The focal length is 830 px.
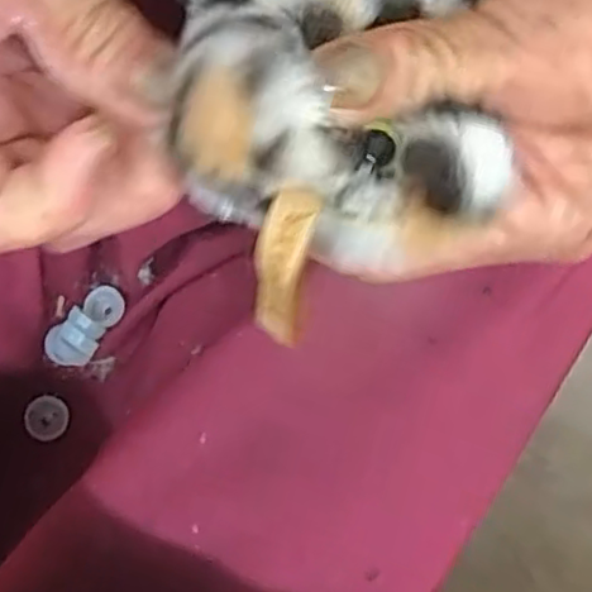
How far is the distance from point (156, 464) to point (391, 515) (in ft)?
0.25

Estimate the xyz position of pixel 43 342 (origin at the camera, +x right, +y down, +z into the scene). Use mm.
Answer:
(-100, 19, 320)

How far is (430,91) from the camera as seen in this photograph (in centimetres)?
18.6

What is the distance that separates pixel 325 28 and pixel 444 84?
0.03 m

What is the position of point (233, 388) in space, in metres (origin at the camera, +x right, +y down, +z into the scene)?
(-0.019, 0.028, 0.251)

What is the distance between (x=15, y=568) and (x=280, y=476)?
83 millimetres

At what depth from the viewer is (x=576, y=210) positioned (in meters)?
0.19

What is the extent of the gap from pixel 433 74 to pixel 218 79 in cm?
4.8

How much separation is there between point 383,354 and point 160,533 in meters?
0.09

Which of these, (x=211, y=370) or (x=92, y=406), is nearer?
(x=211, y=370)

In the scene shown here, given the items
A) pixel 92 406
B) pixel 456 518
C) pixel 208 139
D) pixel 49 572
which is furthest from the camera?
pixel 92 406

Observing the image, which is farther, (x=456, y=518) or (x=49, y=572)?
(x=456, y=518)

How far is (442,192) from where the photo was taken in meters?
0.18

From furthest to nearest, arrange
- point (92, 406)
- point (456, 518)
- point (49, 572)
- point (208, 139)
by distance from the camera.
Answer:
point (92, 406) > point (456, 518) > point (49, 572) > point (208, 139)

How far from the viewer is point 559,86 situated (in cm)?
17.8

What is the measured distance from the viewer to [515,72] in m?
0.18

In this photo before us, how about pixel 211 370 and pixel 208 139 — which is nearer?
pixel 208 139

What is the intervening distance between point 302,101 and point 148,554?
13.9 centimetres

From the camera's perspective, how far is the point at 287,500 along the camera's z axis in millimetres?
254

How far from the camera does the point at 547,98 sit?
7.11 inches

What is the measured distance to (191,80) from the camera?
0.564ft

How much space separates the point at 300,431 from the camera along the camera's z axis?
0.26 m

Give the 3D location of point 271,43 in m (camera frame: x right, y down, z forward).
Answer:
(-0.005, -0.049, 0.164)
